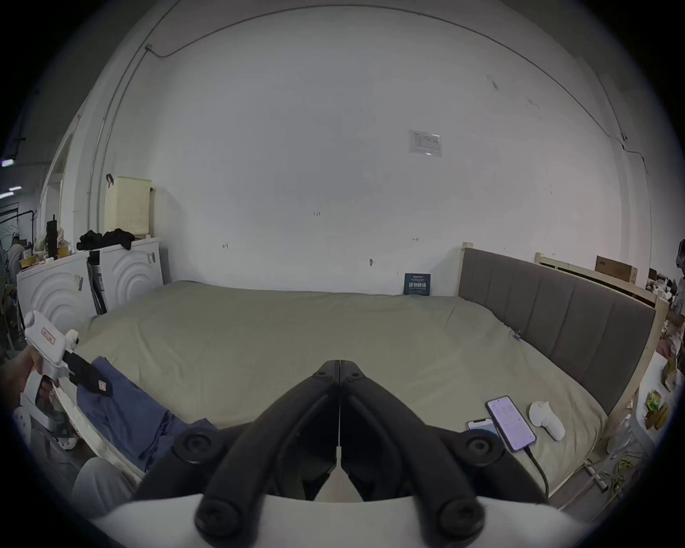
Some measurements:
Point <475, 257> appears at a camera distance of 986 millimetres.
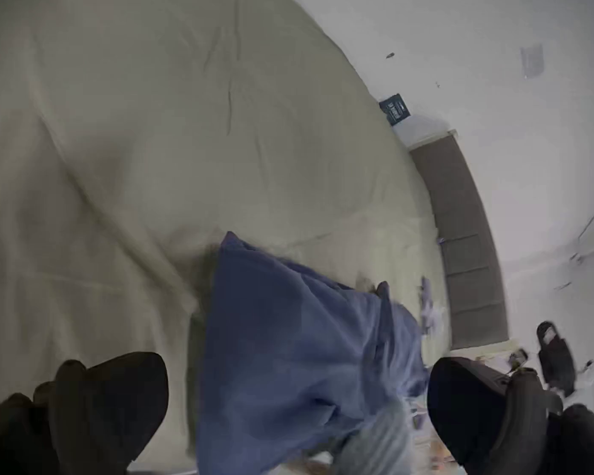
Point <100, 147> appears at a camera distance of 104 millimetres.
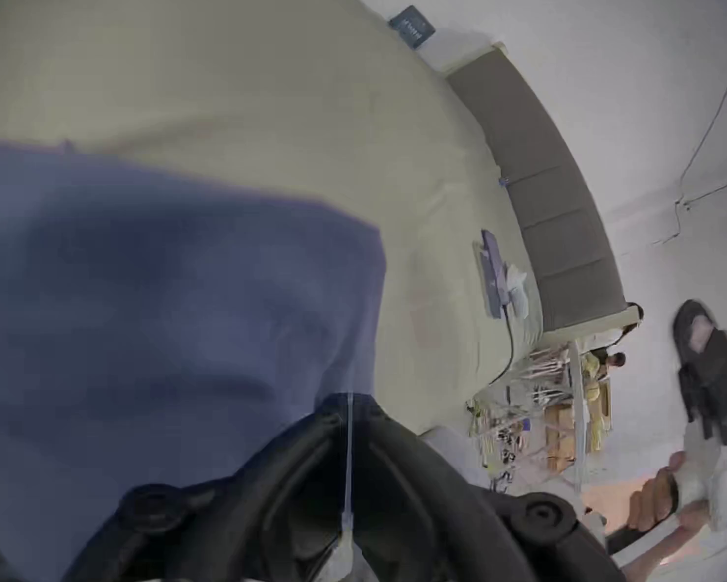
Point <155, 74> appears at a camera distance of 108 millimetres.
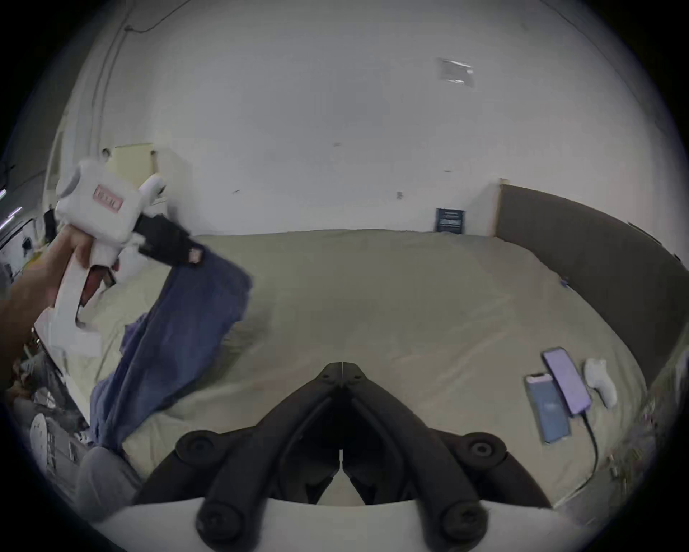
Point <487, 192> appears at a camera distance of 936 millimetres.
